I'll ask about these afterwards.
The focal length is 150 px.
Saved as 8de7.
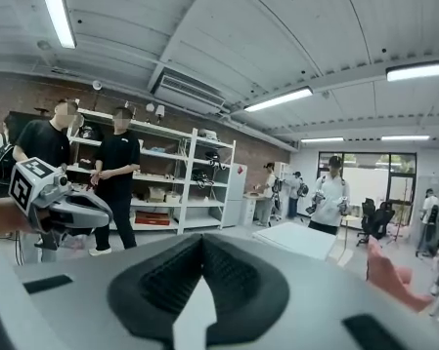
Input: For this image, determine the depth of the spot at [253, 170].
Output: approximately 4.52 m
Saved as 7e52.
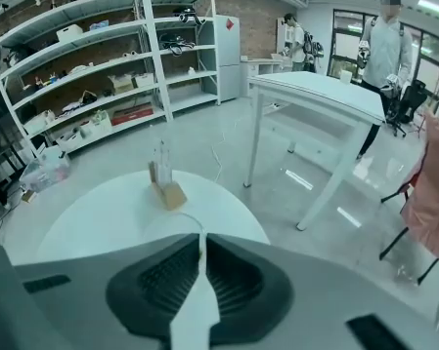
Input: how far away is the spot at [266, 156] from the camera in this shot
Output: approximately 1.41 m
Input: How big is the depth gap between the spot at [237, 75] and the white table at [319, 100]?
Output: approximately 1.88 m
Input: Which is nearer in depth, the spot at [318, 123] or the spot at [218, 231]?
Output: the spot at [218, 231]
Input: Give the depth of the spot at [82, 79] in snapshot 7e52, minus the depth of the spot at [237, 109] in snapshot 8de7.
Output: -1.79 m
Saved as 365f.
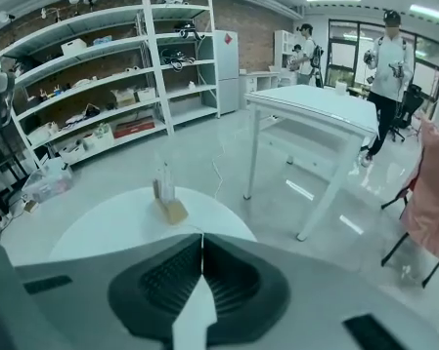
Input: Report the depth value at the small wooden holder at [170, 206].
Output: approximately 0.27 m
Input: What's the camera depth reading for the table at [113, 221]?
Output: approximately 0.30 m
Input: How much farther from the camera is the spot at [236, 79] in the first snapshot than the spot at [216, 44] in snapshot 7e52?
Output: 0.47 m
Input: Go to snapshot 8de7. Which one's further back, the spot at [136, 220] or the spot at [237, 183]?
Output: the spot at [237, 183]
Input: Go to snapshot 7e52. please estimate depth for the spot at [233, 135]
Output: approximately 1.69 m
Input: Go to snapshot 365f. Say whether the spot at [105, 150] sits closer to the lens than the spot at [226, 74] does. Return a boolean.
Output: true
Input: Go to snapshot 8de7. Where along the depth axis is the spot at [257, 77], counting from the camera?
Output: approximately 2.07 m
